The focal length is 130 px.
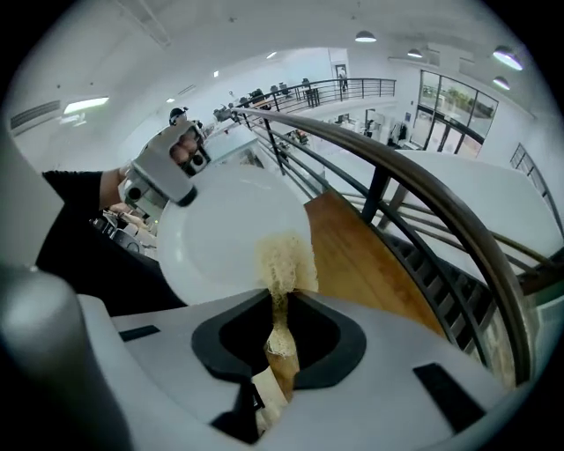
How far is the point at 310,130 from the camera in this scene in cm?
61.3

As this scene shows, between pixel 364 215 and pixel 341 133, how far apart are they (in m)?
0.378

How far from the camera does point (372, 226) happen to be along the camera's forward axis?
0.511 metres

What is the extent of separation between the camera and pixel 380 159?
348 millimetres

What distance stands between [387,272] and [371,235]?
15.9cm

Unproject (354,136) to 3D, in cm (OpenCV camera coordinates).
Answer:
(28.9, -33.5, 41.0)

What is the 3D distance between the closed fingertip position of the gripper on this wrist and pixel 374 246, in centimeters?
51.9

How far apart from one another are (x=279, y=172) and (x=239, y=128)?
3.783 feet

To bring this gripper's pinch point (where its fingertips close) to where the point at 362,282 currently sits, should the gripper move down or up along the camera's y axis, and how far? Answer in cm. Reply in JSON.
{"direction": "down", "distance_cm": 15.8}

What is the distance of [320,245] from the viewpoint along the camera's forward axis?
0.543 metres

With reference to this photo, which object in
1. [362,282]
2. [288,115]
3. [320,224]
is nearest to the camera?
[362,282]

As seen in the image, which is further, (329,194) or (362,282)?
(329,194)

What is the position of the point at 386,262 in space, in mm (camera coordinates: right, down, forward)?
(402, 145, 405)

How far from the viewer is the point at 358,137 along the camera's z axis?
1.307 feet

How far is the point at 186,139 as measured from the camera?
10.9 centimetres

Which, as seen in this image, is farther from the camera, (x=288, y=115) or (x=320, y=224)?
(x=288, y=115)

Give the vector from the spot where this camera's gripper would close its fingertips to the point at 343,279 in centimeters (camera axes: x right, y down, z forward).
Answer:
(24.6, 15.3, 33.5)

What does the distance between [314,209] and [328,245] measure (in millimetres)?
202

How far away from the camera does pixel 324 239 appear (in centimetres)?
55.2

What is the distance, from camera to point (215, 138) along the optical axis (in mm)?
2133

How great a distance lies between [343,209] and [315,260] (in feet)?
0.916

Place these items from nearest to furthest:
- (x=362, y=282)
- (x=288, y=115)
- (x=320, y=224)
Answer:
(x=362, y=282), (x=320, y=224), (x=288, y=115)

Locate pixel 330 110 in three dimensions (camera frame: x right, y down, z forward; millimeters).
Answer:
(1934, -4204, 3835)

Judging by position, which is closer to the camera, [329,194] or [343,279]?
[343,279]

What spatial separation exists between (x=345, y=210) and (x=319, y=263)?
27.8 cm

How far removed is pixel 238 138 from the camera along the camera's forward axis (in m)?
1.621
